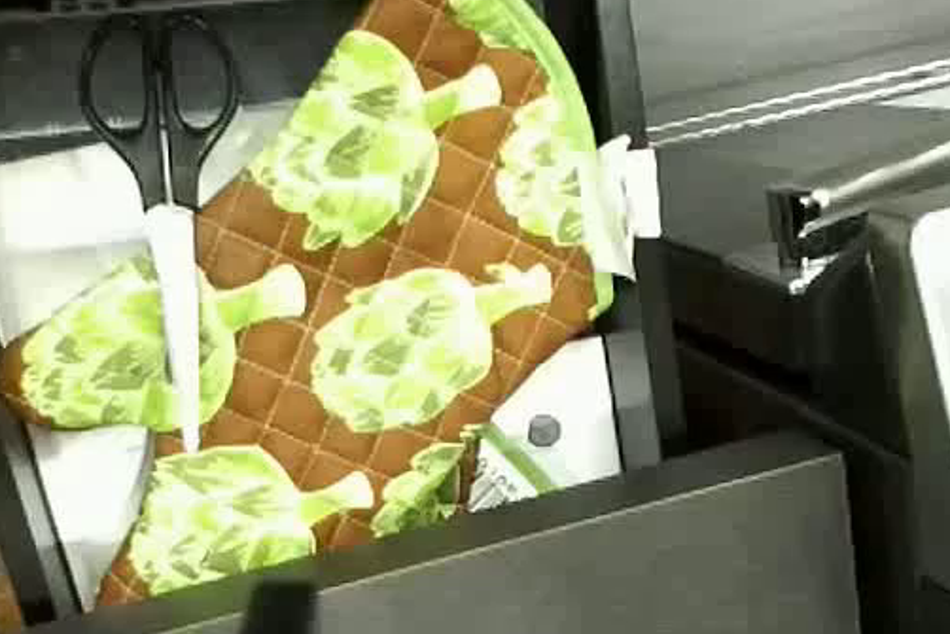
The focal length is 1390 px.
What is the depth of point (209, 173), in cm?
52.0
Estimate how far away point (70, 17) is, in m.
0.505
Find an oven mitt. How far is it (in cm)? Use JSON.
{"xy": [415, 241], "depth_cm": 52.6}
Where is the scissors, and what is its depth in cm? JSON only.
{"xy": [163, 146], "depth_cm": 51.2}
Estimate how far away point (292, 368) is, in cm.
52.4
